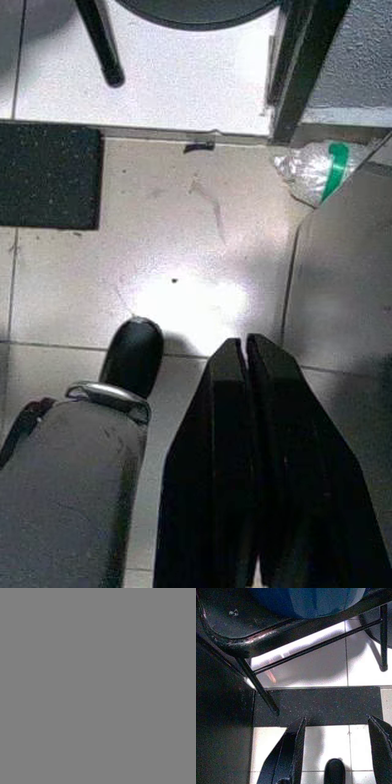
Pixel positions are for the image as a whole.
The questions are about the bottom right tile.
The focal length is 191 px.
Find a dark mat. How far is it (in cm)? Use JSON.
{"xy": [317, 705], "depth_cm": 66.1}
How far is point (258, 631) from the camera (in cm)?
29.3
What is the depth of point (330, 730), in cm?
67.0
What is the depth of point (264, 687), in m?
0.680
